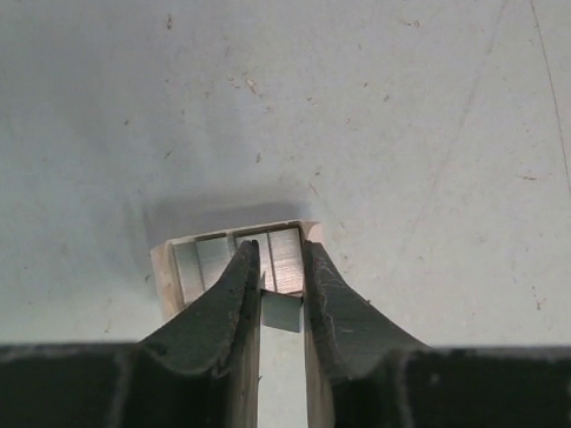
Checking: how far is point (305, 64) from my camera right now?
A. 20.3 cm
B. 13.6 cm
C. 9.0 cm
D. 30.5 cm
A
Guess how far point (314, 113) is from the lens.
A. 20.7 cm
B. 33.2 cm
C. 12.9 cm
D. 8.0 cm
A
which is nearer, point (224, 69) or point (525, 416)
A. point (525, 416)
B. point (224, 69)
A
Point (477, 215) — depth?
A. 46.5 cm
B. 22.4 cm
B
